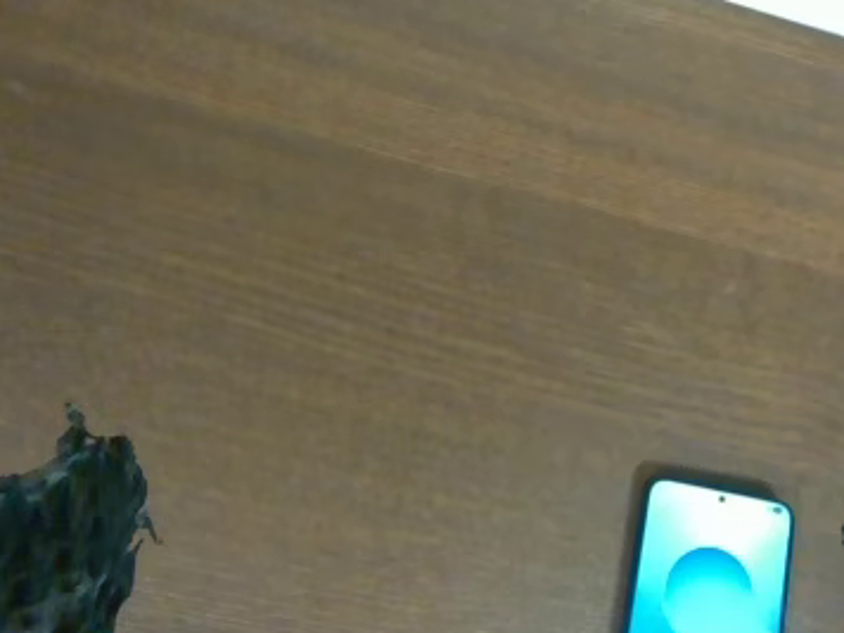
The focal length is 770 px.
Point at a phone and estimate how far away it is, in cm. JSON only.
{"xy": [714, 572], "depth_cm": 36.6}
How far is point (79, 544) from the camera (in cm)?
8.2
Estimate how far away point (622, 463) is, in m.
0.383
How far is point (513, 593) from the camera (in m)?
0.360
